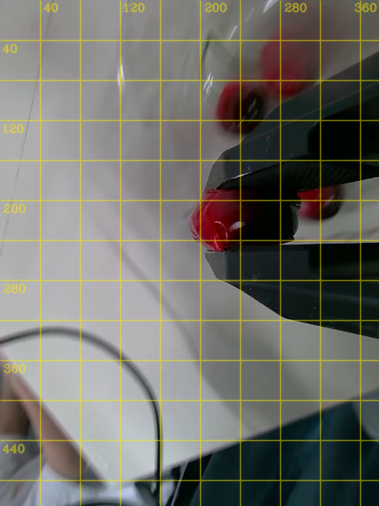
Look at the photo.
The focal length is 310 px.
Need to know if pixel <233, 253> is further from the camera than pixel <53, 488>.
no

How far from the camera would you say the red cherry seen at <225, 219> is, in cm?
around 7.8 centimeters

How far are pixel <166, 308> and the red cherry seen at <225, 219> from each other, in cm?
around 23.0 centimeters

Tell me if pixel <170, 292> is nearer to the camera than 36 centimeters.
yes

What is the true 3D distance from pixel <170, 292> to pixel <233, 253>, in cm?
around 21.7 centimeters

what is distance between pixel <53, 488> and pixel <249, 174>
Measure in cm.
around 81.9 centimeters

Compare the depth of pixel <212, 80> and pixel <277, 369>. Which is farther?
pixel <277, 369>

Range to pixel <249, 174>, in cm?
around 6.8 centimeters

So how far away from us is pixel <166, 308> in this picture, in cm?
around 29.7 centimeters

